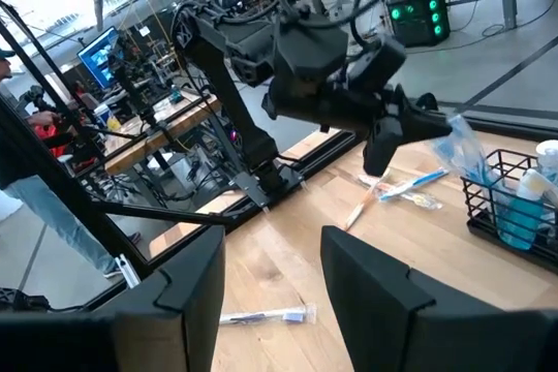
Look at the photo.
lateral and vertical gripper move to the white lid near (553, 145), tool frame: right 32 centimeters, down 3 centimeters
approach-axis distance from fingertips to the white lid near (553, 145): 25 centimeters
